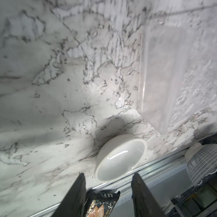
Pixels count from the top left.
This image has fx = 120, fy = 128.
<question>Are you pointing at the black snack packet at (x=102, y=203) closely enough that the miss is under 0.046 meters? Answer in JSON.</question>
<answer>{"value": false}</answer>
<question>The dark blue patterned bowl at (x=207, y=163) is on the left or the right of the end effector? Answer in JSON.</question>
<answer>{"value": "right"}</answer>
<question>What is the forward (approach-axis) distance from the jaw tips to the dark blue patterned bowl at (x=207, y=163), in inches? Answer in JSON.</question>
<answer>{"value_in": 4.4}</answer>
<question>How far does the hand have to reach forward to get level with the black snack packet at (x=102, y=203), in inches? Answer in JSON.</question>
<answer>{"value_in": 1.8}</answer>
